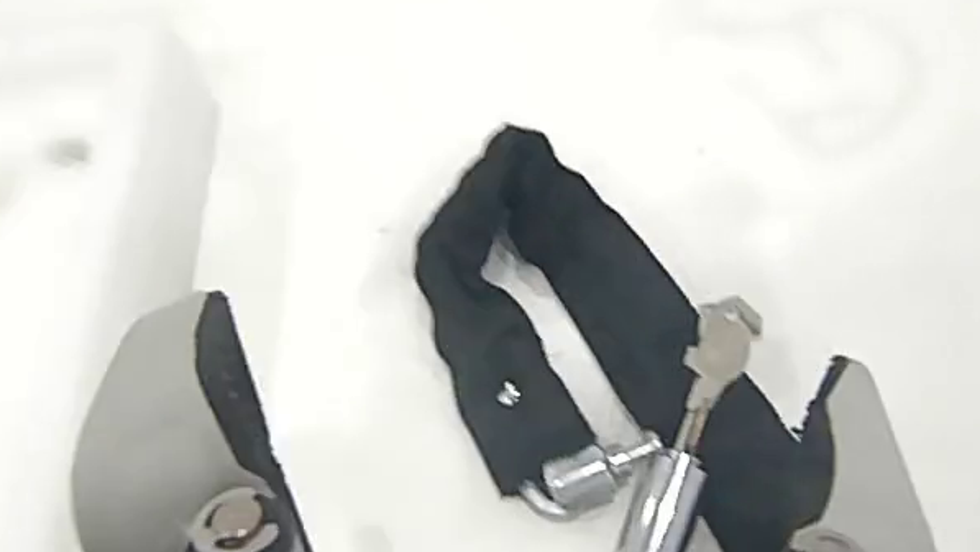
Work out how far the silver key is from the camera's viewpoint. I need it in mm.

Around 233 millimetres.

